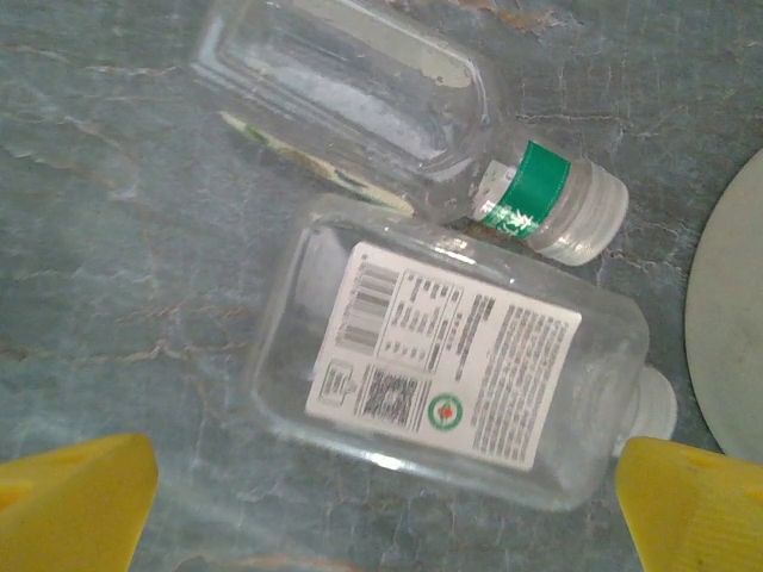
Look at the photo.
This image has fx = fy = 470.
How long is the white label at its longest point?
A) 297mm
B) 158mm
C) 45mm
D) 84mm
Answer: D) 84mm
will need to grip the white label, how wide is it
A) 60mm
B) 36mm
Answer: A) 60mm
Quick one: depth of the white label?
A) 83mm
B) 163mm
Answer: B) 163mm
